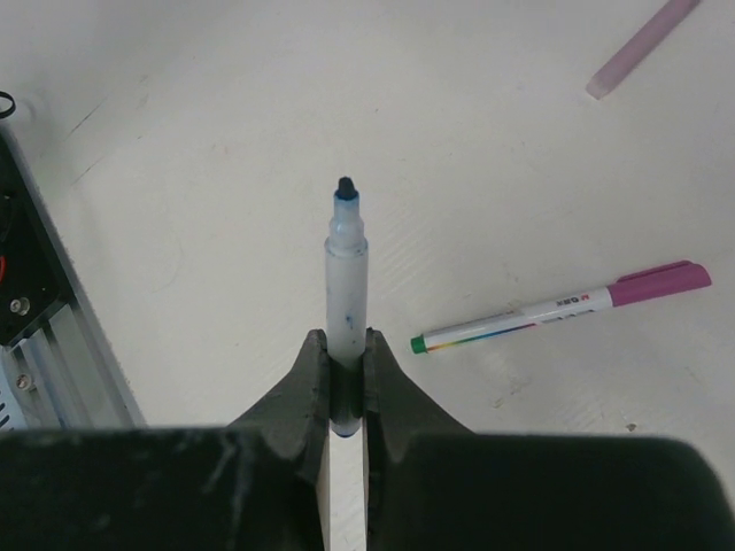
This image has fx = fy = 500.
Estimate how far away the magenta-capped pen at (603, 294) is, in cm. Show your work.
True size ≈ 14.0 cm
Edge pixels: (412, 340), (707, 270)
Size in pixels = √((707 - 412)² + (340 - 270)²) = 303 px
Depth = focal length · true size / size in pixels = 500 · 14.0 / 303 = 23.1 cm
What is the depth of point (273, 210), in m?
0.312
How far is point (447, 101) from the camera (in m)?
0.287
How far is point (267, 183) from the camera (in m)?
0.318
